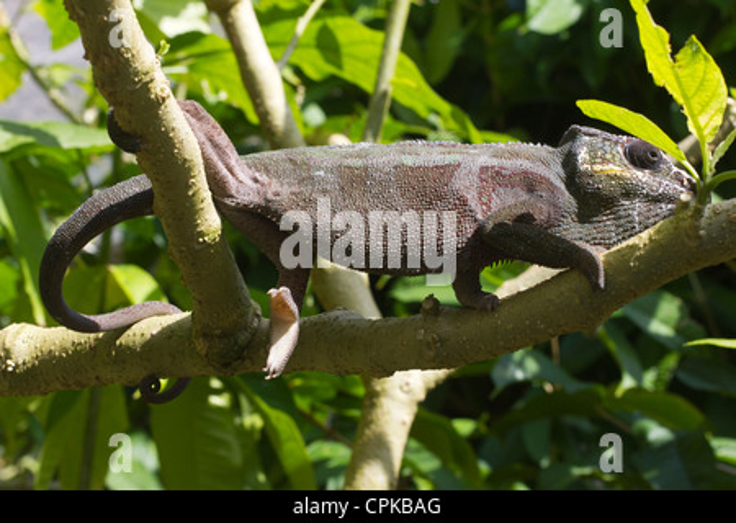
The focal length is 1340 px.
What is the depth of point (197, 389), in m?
0.588
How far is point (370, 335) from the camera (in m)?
0.405
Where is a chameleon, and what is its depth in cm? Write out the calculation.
Position in the image: (403, 190)
Edges: (49, 244), (692, 190)
Apparent size = √((692 - 49)² + (244 - 190)²) = 645 px
Actual size ≈ 20.5 cm
Depth = focal length × actual size / apparent size = 1340 × 20.5 / 645 = 42.6 cm
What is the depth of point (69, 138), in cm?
55.4
